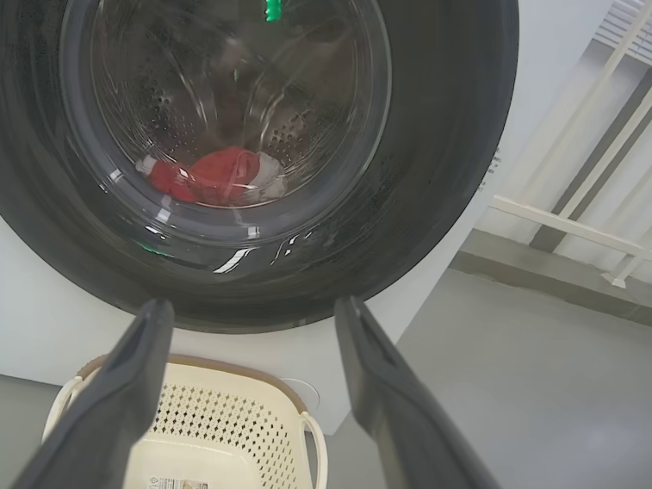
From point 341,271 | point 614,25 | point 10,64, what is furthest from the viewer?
point 614,25

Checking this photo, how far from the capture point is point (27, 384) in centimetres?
51.3

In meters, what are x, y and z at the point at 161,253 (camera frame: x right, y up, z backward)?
(-0.164, -0.009, -0.400)

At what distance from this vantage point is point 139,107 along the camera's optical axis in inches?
16.29

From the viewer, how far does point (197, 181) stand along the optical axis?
0.466 m

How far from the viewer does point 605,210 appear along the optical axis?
151.1 centimetres

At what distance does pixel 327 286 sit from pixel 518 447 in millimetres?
618

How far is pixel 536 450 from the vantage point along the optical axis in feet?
2.736

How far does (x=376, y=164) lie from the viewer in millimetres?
382

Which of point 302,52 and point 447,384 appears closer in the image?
point 302,52

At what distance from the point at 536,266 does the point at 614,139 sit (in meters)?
0.441

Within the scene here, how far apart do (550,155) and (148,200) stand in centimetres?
135.4

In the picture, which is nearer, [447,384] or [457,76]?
[457,76]

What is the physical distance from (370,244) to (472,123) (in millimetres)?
133

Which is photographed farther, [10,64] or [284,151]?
[284,151]

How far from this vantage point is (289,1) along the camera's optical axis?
1.155 ft

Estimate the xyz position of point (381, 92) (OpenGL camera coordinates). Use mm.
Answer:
(47, 131, -371)

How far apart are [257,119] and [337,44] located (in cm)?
11.6

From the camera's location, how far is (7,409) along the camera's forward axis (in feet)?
1.563

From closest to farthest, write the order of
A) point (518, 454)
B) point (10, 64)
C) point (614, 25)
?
point (10, 64)
point (518, 454)
point (614, 25)

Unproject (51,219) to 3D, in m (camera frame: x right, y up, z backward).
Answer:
(-0.256, 0.023, -0.354)

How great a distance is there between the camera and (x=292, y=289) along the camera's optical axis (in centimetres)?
42.4

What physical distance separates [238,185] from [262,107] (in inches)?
3.71
